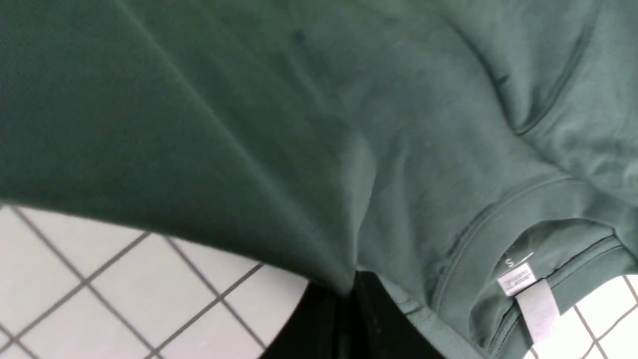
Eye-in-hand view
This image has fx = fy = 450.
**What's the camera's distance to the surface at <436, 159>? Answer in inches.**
Approximately 10.4in.

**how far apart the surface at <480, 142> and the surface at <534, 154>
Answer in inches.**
Estimated: 1.6in.

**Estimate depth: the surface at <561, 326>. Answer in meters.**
Depth: 0.307m.

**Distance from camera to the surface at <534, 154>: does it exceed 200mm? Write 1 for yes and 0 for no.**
1

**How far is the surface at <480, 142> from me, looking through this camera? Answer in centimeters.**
Maybe 26.9cm.

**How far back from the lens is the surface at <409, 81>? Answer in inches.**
It's 9.7in away.

